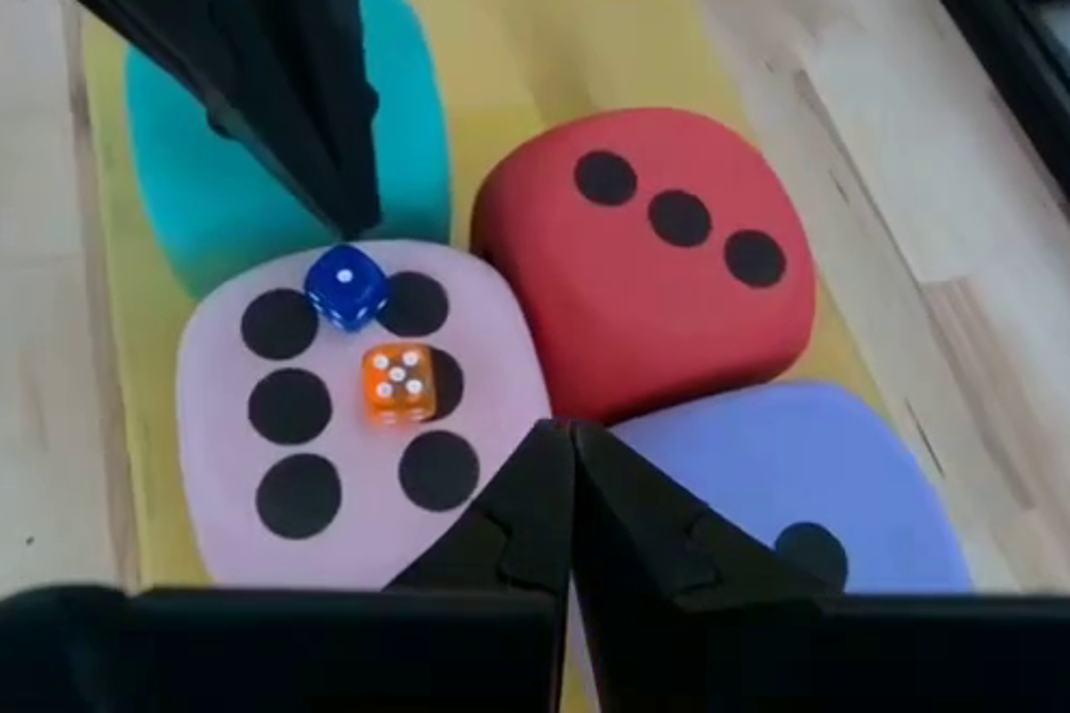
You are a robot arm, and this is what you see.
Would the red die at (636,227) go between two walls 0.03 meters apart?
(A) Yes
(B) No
B
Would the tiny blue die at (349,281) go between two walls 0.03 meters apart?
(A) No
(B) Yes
B
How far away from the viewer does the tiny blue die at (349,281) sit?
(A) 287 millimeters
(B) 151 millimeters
B
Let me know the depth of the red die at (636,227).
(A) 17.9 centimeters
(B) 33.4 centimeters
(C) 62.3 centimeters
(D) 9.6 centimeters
A
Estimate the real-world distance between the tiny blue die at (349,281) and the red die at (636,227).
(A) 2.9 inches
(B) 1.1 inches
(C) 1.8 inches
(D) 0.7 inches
A
